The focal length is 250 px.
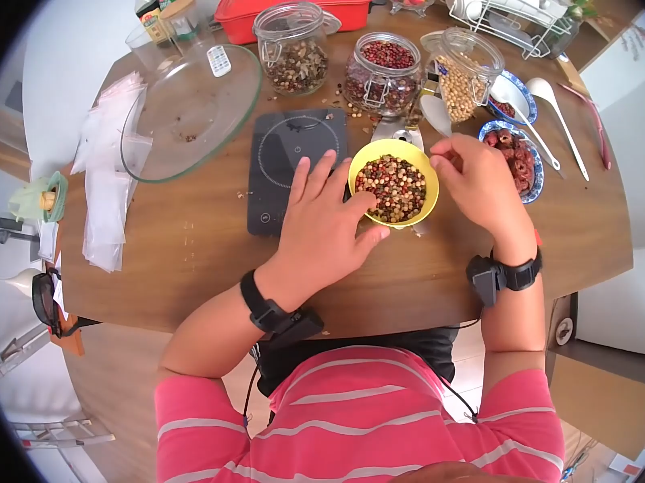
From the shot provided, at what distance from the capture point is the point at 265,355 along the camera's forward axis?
489 mm

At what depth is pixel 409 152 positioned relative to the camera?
1.071 ft

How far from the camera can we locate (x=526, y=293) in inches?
8.62

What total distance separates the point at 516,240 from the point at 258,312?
0.28 m

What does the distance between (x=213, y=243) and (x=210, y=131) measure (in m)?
0.20

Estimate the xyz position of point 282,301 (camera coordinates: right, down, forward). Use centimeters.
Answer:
(-4.1, 6.2, 24.8)

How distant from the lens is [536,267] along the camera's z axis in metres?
0.20

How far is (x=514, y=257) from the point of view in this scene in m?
0.21

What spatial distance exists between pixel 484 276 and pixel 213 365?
33.4 centimetres

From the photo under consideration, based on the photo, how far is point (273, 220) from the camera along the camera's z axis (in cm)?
33.2

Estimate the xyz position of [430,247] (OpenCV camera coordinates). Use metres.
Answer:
(0.155, 0.008, 0.335)

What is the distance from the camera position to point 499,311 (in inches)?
9.98

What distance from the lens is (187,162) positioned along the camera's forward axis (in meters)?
0.35

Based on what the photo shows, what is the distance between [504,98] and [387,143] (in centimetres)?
27.2

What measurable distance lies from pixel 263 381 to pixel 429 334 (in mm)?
367

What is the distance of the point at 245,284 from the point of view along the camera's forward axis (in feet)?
0.85

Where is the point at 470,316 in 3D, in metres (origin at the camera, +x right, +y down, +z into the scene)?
(0.257, 0.133, 0.363)

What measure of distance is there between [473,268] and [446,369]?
12.13 inches
